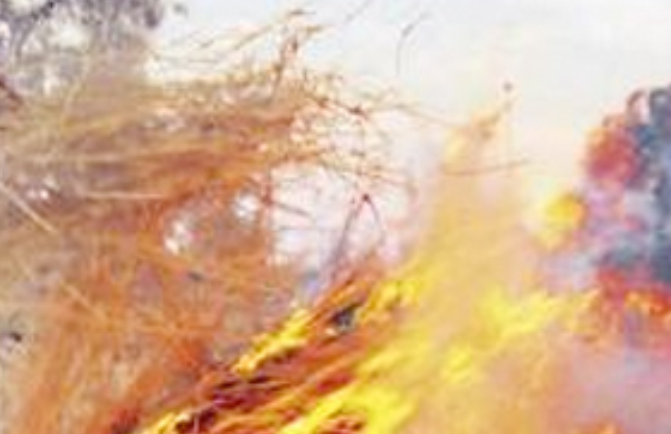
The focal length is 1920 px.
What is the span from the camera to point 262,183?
4301 millimetres

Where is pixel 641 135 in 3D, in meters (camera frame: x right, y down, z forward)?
(0.82, -0.22, 5.22)

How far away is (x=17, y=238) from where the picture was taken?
12.9 ft

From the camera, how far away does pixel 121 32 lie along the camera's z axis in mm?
4201

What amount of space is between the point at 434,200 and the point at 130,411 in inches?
34.9

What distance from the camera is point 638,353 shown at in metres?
4.72

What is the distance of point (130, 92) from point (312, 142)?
48 centimetres

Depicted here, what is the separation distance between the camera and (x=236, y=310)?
4.55m

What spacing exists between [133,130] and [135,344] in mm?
605

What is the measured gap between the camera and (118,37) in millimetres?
4192

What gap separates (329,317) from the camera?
4616 millimetres

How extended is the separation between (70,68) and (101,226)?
14.9 inches

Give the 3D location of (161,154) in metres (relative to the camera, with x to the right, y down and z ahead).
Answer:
(-0.37, -0.13, 4.07)

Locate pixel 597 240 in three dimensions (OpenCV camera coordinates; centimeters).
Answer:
(65, 6, 482)

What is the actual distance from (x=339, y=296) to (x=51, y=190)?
893 millimetres

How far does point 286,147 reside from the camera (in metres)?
4.30

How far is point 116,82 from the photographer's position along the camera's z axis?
4.10 metres

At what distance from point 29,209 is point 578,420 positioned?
1405 mm
